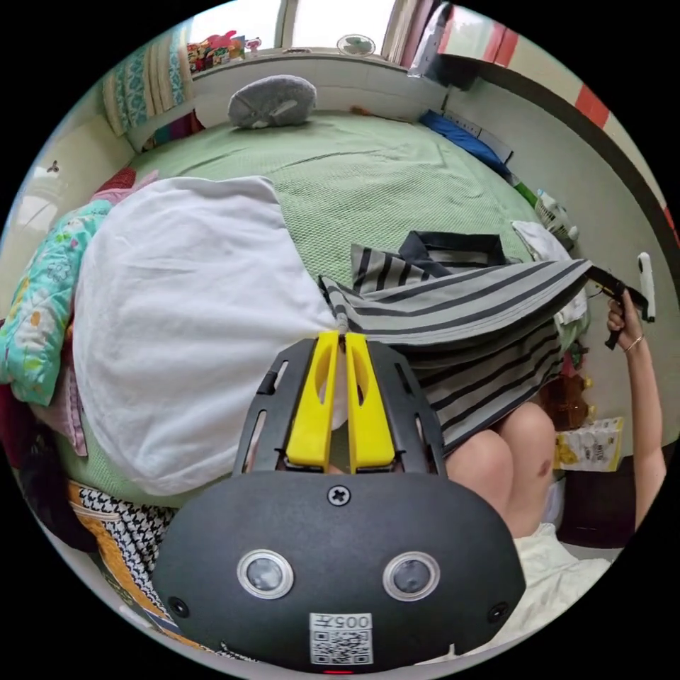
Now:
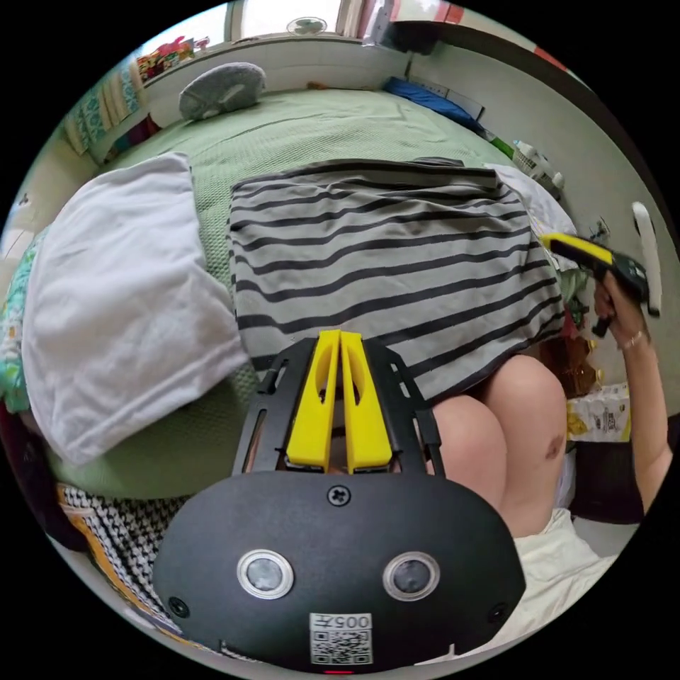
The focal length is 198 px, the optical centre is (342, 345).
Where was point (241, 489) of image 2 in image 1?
on the gripper
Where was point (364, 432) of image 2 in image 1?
moved
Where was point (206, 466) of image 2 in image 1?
hidden
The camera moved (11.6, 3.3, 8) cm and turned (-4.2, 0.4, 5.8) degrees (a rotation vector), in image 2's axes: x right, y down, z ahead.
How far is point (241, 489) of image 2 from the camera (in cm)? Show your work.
In image 1: it moves with the camera, so can't triangulate
Estimated depth ~ 4.5 cm
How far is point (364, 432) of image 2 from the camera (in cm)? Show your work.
In image 1: it moved, so can't triangulate
Estimated depth ~ 7.1 cm
